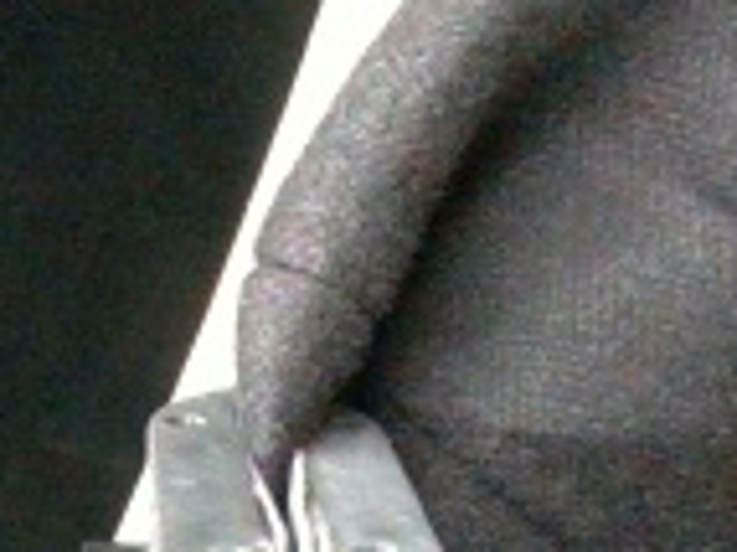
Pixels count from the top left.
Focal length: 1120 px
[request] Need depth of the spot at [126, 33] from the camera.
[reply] The depth of the spot at [126, 33] is 1196 mm.
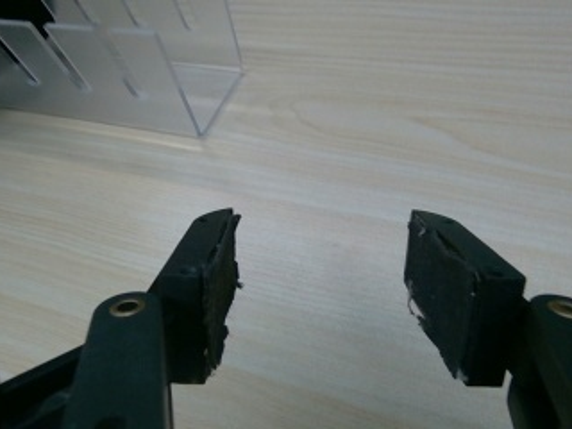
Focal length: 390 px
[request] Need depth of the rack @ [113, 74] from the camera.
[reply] The depth of the rack @ [113, 74] is 202 mm.
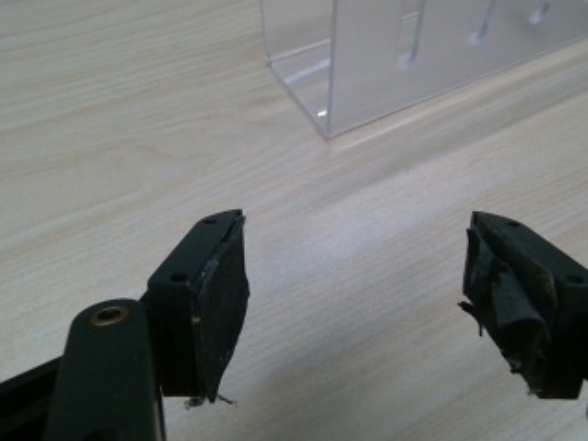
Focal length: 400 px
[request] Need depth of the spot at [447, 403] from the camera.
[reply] The depth of the spot at [447, 403] is 124 mm.
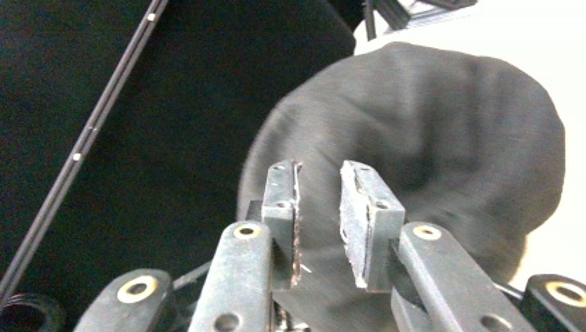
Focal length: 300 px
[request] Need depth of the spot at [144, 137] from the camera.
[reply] The depth of the spot at [144, 137] is 1058 mm.
